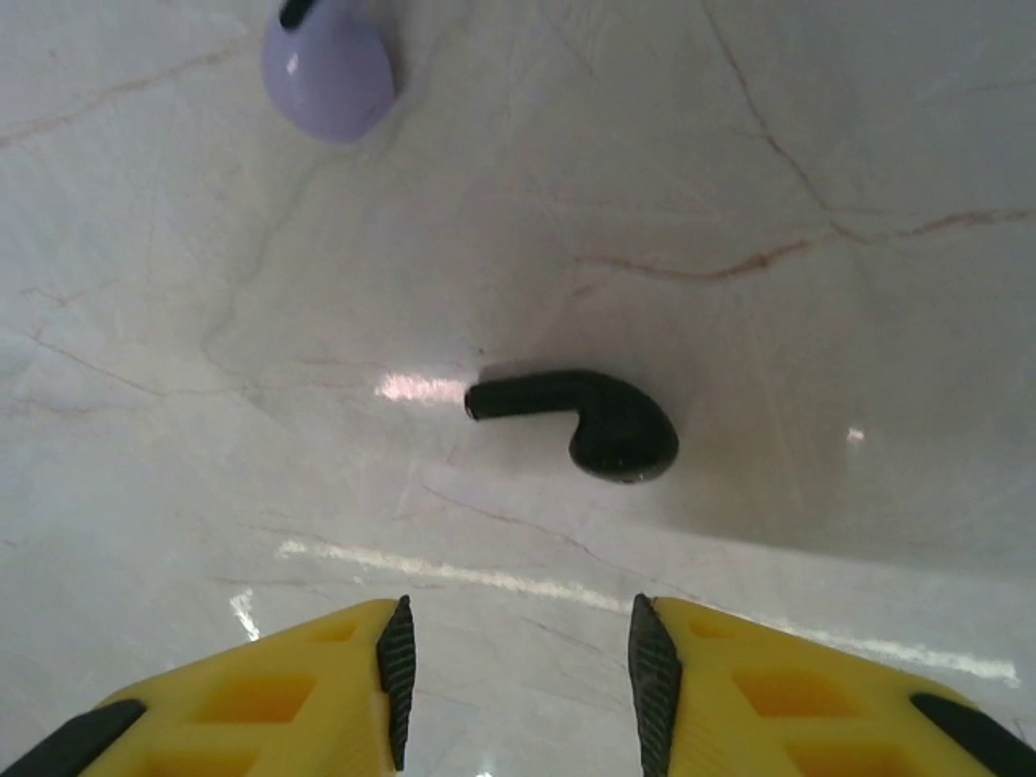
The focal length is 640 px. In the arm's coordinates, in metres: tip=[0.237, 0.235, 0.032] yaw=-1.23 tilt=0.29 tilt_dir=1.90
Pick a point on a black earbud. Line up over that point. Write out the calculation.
Black earbud: at (583, 424)
Where the gripper would land: (556, 533)
Error right in the image ≈ 0.004 m
Error up in the image ≈ 0.023 m
Image right, in the arm's axes = (cos(yaw), sin(yaw)) = (cos(-1.23), sin(-1.23)) = (0.334, -0.942)
Image up, in the arm's axes = (-sin(yaw), cos(yaw)) = (0.942, 0.334)
Move = error right × image right + error up × image up = 0.004 × (0.334, -0.942) + 0.023 × (0.942, 0.334) = (0.023, 0.004) m
Target = tip + move = (0.237, 0.235) + (0.023, 0.004) = (0.260, 0.239) m
Length of the move = √(0.023² + 0.004²) = 0.023 m
Lined up to begin with (within 0.02 m)? 0.023 ≥ 0.02, so no
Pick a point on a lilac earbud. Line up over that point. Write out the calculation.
Lilac earbud: at (327, 67)
Where the gripper would land: (556, 533)
Error right in the image ≈ -0.026 m
Error up in the image ≈ 0.074 m
Image right, in the arm's axes = (cos(yaw), sin(yaw)) = (cos(-1.23), sin(-1.23)) = (0.334, -0.942)
Image up, in the arm's axes = (-sin(yaw), cos(yaw)) = (0.942, 0.334)
Move = error right × image right + error up × image up = -0.026 × (0.334, -0.942) + 0.074 × (0.942, 0.334) = (0.061, 0.049) m
Target = tip + move = (0.237, 0.235) + (0.061, 0.049) = (0.298, 0.284) m
Length of the move = √(0.061² + 0.049²) = 0.078 m
Lined up to begin with (within 0.02 m)? 0.078 ≥ 0.02, so no
